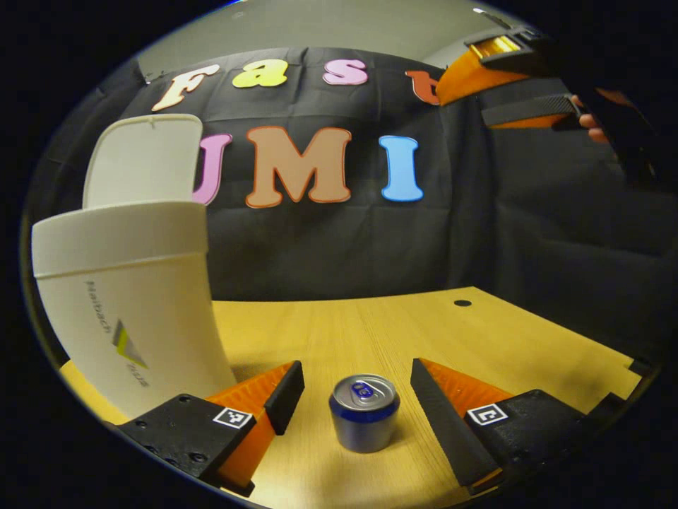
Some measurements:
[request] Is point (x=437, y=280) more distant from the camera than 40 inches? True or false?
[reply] false
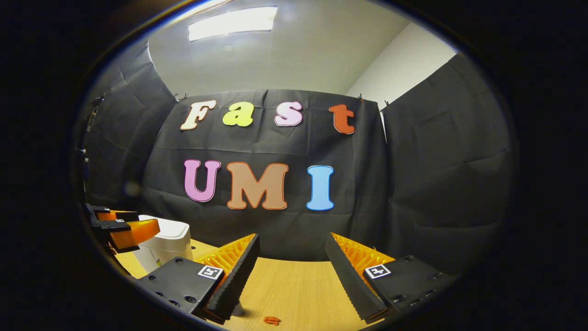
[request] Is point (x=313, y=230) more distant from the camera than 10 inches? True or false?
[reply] true
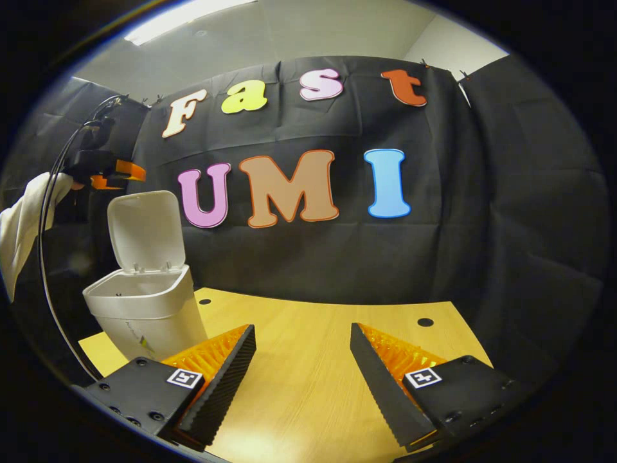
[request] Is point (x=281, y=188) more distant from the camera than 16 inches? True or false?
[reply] true
